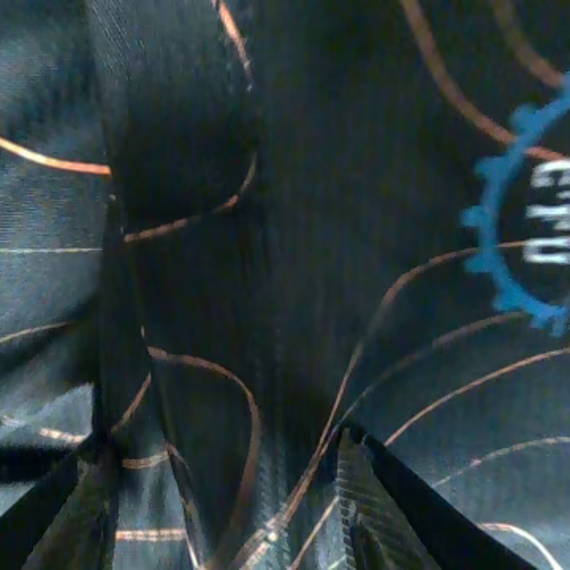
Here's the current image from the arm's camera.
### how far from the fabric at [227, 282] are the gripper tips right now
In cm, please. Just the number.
3.7

